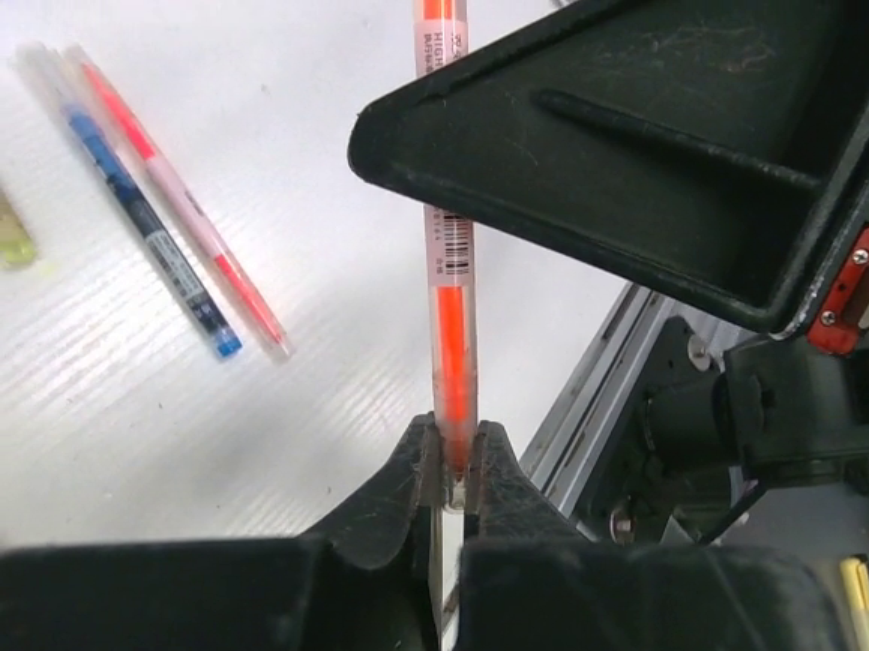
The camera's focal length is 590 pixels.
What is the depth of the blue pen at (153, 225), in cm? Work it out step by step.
True size ≈ 14.4 cm
Edge pixels: (32, 46), (237, 349)
Size in the image = √((237 − 32)² + (349 − 46)²) = 366 px
Depth = focal length × true size ÷ size in the image = 590 × 14.4 ÷ 366 = 23.2 cm
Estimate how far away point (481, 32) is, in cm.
41.0
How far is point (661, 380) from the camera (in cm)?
43.0
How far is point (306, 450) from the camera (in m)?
0.267
